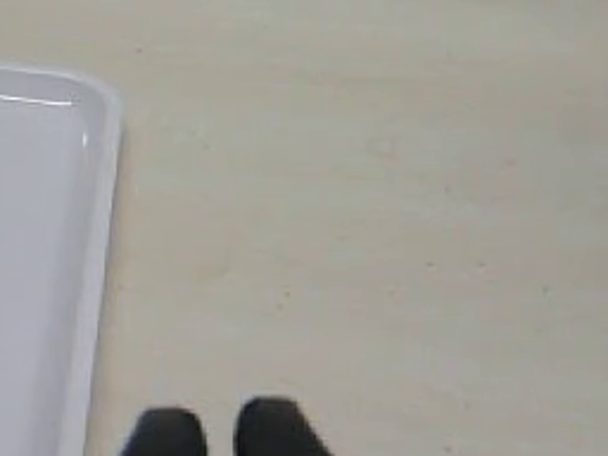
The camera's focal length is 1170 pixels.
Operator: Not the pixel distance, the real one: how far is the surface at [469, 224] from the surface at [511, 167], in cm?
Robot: ~5.4 cm.
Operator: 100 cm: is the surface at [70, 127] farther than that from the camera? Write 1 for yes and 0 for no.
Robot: 0
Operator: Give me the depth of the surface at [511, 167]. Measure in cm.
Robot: ~51.9 cm.
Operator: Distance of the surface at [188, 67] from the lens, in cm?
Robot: ~54.1 cm.
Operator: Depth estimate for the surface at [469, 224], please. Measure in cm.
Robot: ~47.7 cm.
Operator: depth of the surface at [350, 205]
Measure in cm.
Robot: ~47.3 cm.
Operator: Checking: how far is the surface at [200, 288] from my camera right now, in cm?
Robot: ~41.3 cm.
